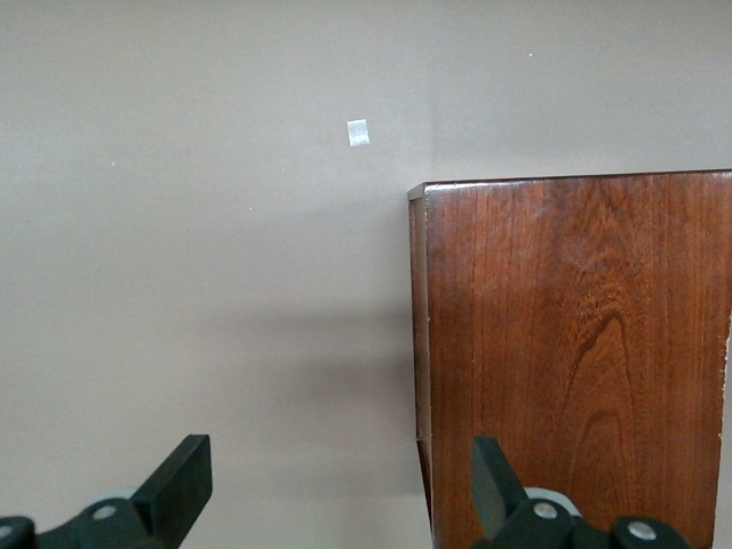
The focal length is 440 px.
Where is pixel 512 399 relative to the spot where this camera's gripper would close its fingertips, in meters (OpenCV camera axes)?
(0.134, 0.042, 0.218)

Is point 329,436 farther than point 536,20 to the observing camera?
Yes

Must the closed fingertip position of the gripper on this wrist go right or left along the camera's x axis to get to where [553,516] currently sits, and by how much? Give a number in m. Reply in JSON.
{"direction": "right", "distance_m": 0.052}

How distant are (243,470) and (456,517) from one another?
342 millimetres

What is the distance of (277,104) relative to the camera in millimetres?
545

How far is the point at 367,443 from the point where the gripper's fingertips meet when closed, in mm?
475

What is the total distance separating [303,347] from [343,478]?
19.8cm

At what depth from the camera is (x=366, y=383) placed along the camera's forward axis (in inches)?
23.52

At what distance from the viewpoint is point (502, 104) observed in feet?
1.781

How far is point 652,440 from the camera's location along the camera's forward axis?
1.273ft

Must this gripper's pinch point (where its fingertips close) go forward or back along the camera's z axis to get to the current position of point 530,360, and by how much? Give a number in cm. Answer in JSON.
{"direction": "forward", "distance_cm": 21.3}

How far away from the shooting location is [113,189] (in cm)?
56.2

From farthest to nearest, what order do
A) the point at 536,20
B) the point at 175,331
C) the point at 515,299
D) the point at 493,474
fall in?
the point at 175,331 → the point at 536,20 → the point at 515,299 → the point at 493,474

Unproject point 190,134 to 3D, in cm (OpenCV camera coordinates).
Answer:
(-22.4, -18.1, 55.1)

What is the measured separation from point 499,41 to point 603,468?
48.0cm

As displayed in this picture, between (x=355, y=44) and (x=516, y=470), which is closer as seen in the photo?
(x=516, y=470)

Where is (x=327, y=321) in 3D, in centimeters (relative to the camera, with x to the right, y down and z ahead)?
(-5.5, 5.6, 58.5)

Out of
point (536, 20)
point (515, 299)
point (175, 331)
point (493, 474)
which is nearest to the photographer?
point (493, 474)

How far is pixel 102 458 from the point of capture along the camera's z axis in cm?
61.8

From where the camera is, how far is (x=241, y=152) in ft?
1.817

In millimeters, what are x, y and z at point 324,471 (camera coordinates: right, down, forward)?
(-63, 269, 617)

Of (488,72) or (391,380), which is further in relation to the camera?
(391,380)

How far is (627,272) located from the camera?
365mm

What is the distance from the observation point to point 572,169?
55.4cm

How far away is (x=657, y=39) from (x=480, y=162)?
25.3 cm

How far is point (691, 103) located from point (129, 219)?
71.8 centimetres

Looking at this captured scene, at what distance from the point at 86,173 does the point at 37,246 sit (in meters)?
0.119
